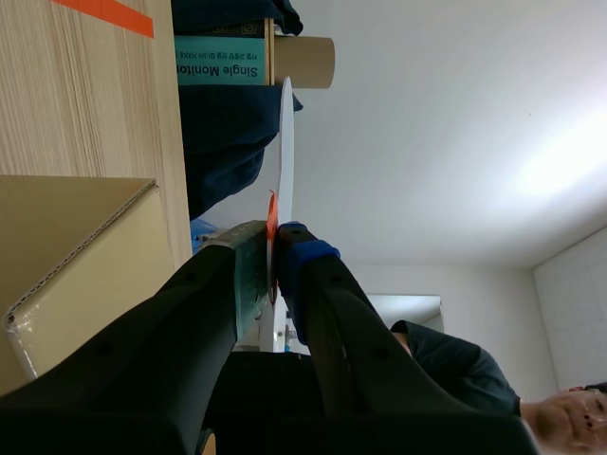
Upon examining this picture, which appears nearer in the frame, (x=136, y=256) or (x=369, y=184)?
(x=136, y=256)

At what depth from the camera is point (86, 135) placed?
0.931 feet

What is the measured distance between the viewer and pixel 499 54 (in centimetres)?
99.4

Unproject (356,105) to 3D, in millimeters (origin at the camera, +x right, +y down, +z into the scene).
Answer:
(151, -390, 1206)

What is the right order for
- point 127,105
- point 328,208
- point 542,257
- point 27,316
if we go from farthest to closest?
point 542,257 > point 328,208 > point 127,105 > point 27,316

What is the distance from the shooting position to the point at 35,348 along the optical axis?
0.336 feet

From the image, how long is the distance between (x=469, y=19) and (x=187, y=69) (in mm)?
744

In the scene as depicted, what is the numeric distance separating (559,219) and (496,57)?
1151 mm

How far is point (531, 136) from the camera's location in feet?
4.203

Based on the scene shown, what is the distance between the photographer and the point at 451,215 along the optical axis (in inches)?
73.24

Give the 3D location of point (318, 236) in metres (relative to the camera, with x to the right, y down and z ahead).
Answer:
(0.051, 0.066, 2.194)

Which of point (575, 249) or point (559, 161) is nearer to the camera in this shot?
point (559, 161)

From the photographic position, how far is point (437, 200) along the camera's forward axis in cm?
172.9

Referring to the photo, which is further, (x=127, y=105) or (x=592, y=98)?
(x=592, y=98)

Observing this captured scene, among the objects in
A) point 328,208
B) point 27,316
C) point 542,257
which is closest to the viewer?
point 27,316

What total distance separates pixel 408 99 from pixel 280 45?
703mm

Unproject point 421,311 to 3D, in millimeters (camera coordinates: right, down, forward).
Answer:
(804, 618, 2657)

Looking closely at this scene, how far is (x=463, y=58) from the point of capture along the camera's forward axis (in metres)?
1.014

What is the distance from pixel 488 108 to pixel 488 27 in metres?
0.306

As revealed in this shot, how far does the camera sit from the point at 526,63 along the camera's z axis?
101.4 centimetres

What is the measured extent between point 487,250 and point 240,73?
2.091 m

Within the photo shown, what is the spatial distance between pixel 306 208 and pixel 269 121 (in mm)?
1320

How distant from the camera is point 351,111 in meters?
1.236
